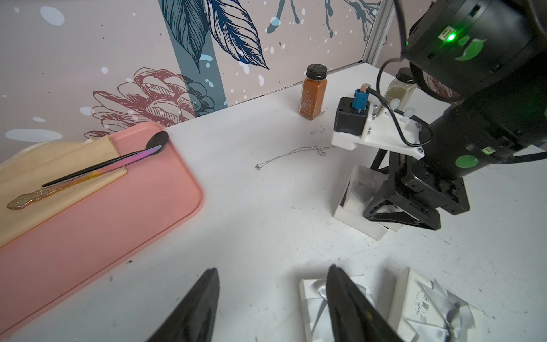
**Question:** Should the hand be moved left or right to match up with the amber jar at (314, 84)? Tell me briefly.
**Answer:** Right, I think.

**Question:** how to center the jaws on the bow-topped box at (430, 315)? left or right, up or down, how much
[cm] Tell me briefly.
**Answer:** Jog 16.3 cm right and 12.9 cm down.

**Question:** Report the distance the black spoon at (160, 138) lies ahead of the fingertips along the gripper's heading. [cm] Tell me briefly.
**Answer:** Looks like 30.7 cm.

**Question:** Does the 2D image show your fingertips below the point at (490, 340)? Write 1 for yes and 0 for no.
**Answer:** 0.

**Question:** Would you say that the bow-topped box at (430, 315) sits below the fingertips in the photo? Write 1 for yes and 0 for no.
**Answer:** 1.

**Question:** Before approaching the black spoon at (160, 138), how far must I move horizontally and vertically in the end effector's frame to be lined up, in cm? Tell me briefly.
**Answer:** Move 22.5 cm left and 3.8 cm down.

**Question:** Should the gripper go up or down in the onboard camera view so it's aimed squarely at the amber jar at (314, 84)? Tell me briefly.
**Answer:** Move up in the image.

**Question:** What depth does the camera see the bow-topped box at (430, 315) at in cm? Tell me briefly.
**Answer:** It's 19.8 cm away.

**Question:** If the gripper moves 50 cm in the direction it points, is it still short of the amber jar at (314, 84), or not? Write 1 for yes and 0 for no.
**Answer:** 0

